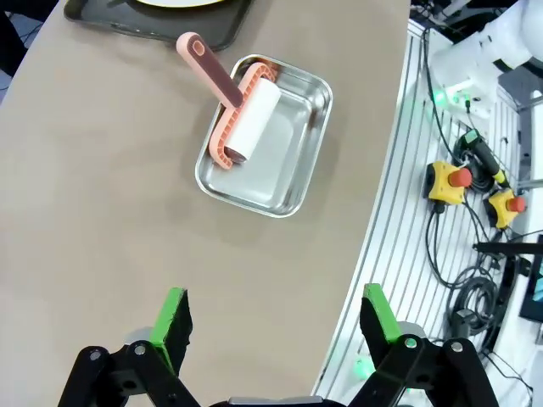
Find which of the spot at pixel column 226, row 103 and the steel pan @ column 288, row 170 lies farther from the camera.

steel pan @ column 288, row 170

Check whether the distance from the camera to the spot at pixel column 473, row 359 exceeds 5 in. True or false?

False.

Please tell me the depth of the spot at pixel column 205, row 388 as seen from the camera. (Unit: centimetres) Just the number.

37

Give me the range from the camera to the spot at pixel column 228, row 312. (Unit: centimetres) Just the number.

38

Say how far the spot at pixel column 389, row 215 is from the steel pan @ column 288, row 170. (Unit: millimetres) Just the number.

299

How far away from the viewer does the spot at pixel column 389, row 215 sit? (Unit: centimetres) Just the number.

59

